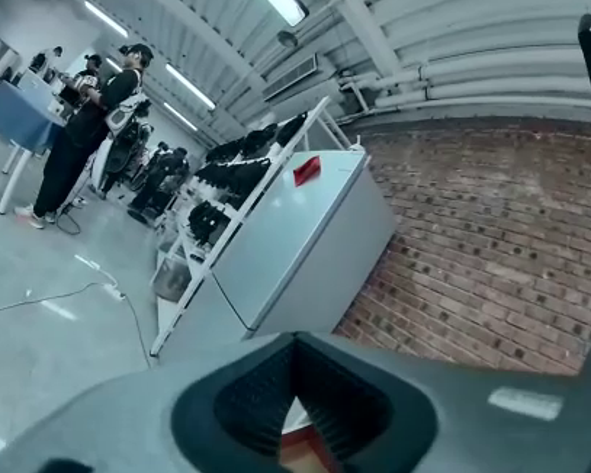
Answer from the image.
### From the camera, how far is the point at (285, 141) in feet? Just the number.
4.3

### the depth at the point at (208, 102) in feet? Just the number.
11.4

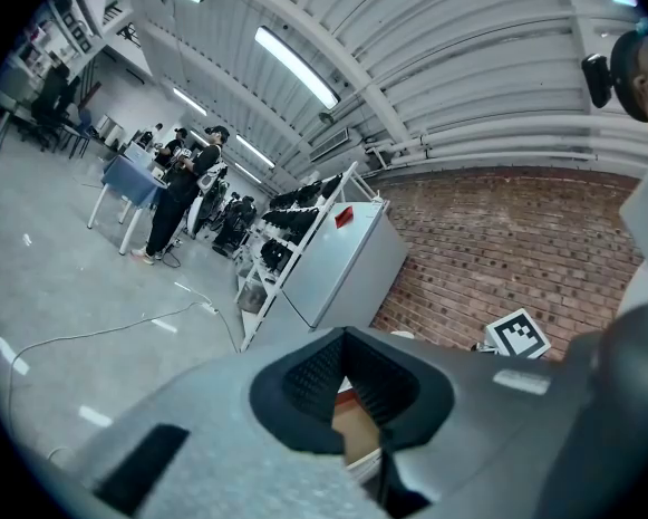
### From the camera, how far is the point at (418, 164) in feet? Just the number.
5.3

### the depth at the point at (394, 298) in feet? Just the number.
4.1

